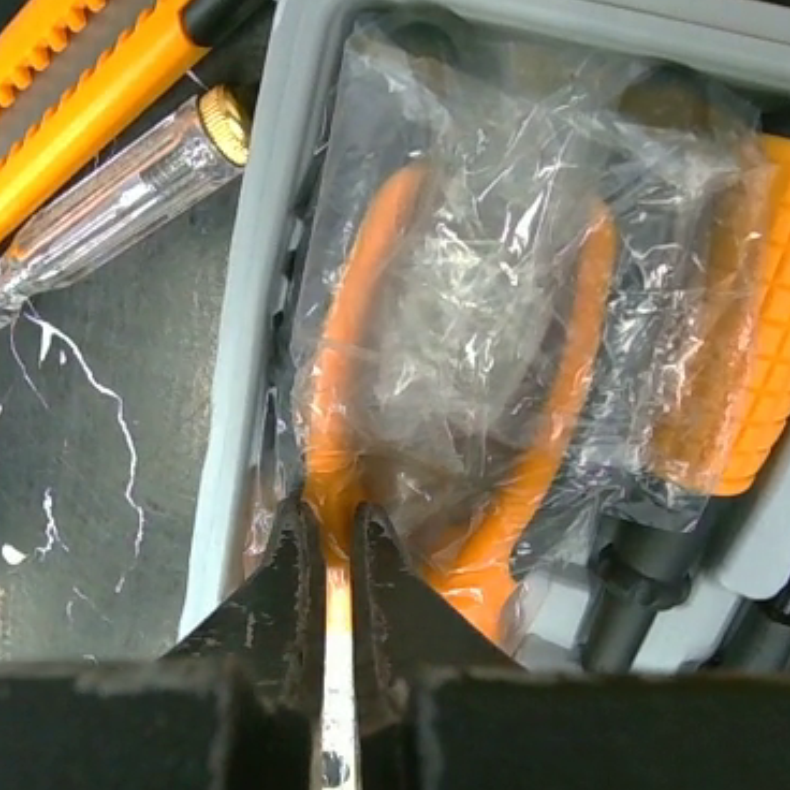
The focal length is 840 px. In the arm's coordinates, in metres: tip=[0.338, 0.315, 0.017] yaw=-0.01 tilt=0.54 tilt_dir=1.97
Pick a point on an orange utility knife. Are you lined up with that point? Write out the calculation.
Orange utility knife: at (123, 20)
Spot straight below the gripper: (356, 506)
Error right in the image ≈ -0.038 m
Error up in the image ≈ 0.084 m
Image right, in the arm's axes = (cos(yaw), sin(yaw)) = (cos(-0.01), sin(-0.01)) = (1.000, -0.010)
Image up, in the arm's axes = (-sin(yaw), cos(yaw)) = (0.010, 1.000)
Move = error right × image right + error up × image up = -0.038 × (1.000, -0.010) + 0.084 × (0.010, 1.000) = (-0.037, 0.084) m
Target = tip + move = (0.338, 0.315) + (-0.037, 0.084) = (0.301, 0.399) m
Distance to move = √((-0.037)² + 0.084²) = 0.092 m
Lined up (within 0.02 m)? 0.092 ≥ 0.02, so no
